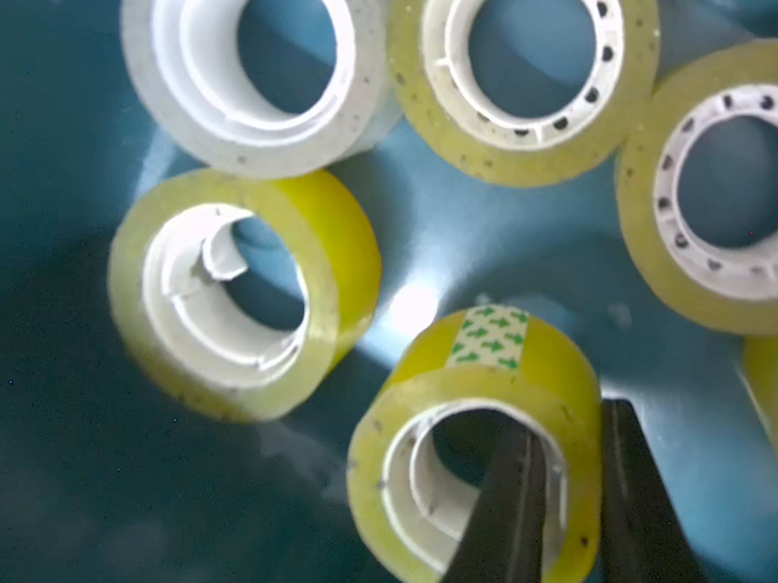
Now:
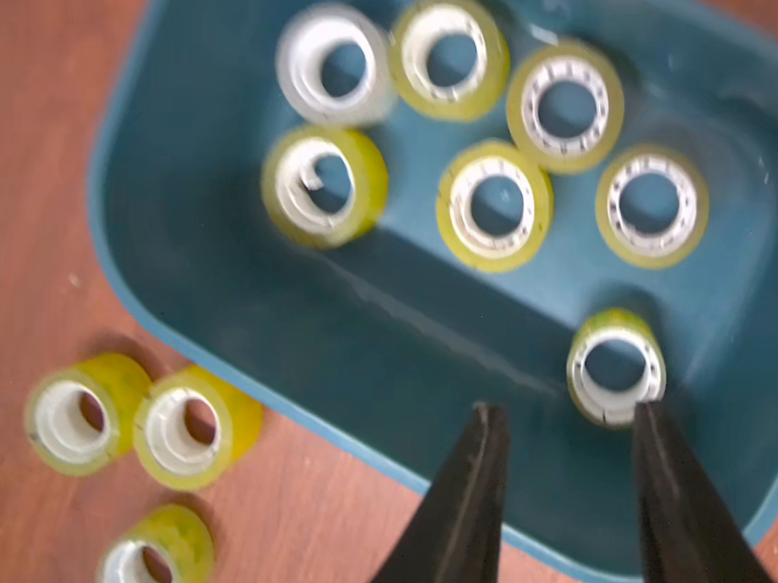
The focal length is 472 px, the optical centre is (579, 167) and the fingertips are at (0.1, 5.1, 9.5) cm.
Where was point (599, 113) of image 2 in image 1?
out of view
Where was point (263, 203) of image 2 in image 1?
[116, 322]
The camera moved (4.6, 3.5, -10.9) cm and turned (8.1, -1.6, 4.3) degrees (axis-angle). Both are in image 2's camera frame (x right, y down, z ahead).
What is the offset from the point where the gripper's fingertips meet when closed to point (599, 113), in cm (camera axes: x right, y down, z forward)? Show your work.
Match in image 1: out of view, so can't triangulate
Depth by eye ≈ 19.3 cm
Right of the camera = (x - centre x) · depth / focal length = (599 - 579) · 19.3 / 472 = 0.8 cm
Down from the camera = (y - centre y) · depth / focal length = (113 - 167) · 19.3 / 472 = -2.2 cm
Offset = (right, down, depth) - fingertips = (0.8, -2.2, 19.3) - (0.1, 5.1, 9.5) = (0.7, -7.3, 9.8) cm
Between the fingers? no
